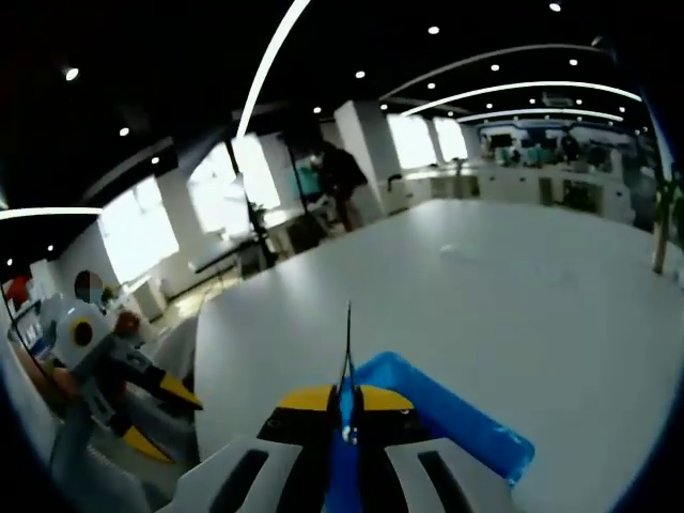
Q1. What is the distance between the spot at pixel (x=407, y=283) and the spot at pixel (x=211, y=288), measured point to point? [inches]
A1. 147.1

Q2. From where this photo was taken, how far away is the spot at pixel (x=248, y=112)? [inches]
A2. 97.7

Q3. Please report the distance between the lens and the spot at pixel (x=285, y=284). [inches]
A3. 22.8

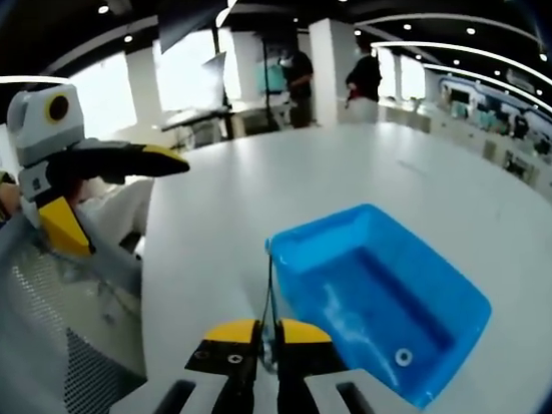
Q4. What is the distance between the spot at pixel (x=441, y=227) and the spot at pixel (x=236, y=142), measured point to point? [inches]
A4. 25.3

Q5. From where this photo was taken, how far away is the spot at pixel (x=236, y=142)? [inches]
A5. 27.5

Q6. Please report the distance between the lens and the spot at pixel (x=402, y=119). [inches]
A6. 91.3

